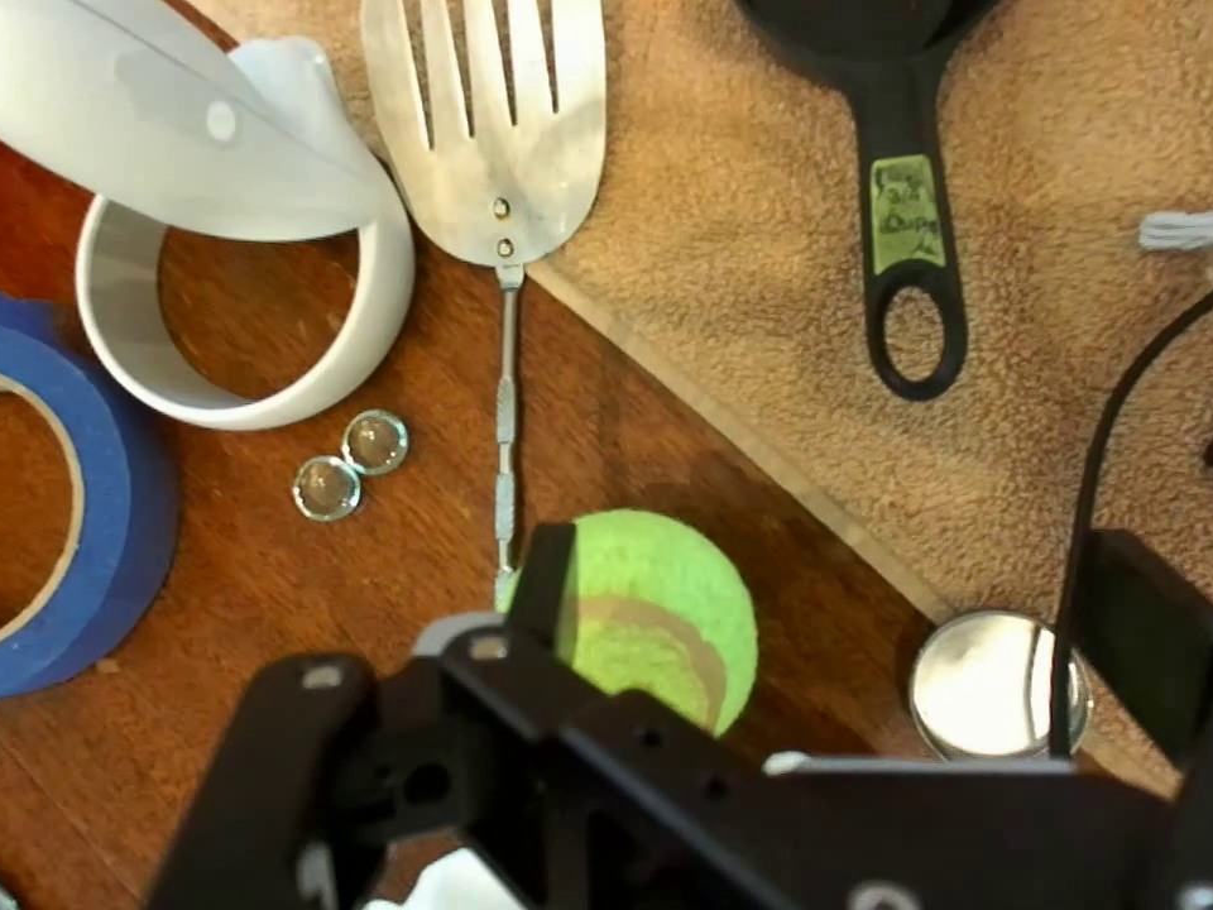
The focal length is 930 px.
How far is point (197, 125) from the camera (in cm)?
19.6
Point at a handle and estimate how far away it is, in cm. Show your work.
Pixel: (911, 260)
Opposite edges: (884, 74), (925, 400)
Apparent size = sqrt((925 - 884)**2 + (400 - 74)**2) = 329 px
Real size ~ 7.8 cm
Distance = focal length * real size / apparent size = 930 * 7.8 / 329 = 22.0 cm
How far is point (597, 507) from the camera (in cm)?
26.1
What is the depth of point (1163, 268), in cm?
23.8
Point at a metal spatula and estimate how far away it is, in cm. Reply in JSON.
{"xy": [495, 172], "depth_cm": 26.1}
